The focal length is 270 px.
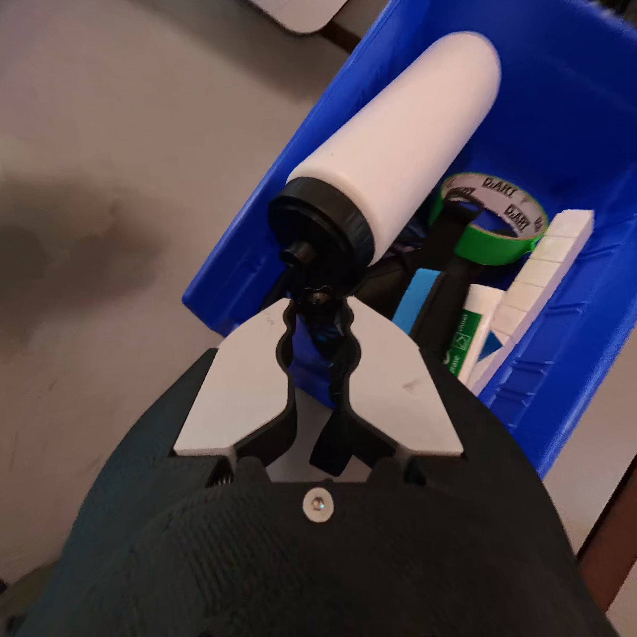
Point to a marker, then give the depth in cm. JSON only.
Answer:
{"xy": [472, 337], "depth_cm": 15.9}

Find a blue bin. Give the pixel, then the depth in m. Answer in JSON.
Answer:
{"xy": [238, 248], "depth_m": 0.160}

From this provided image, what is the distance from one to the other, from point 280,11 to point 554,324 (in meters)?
0.375

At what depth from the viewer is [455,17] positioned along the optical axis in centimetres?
19.2

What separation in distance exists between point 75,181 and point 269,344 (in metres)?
0.304

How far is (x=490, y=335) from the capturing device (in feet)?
0.578

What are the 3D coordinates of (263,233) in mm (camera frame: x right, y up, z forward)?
(-35, 55, 172)

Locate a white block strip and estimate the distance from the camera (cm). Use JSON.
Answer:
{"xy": [551, 262], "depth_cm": 18.8}

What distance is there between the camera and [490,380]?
20.1 cm

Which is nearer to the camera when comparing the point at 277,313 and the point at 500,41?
the point at 277,313

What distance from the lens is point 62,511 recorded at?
23.6cm

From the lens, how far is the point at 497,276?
0.721ft

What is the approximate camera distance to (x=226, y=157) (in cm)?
25.9

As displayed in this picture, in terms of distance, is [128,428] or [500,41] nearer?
[500,41]

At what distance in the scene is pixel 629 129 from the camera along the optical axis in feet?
0.625

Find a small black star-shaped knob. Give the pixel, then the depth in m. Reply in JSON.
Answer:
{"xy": [317, 295], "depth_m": 0.133}

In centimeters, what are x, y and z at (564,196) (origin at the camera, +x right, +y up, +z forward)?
(23.0, 11.4, 24.9)

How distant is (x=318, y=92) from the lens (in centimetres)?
26.4

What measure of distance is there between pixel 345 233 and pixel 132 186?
9.67 inches

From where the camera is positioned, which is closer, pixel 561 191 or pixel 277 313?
pixel 277 313

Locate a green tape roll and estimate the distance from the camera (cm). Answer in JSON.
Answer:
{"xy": [493, 241], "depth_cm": 19.1}

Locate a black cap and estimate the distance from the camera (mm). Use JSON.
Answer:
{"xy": [330, 218], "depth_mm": 126}

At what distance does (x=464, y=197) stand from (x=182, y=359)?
0.267 m
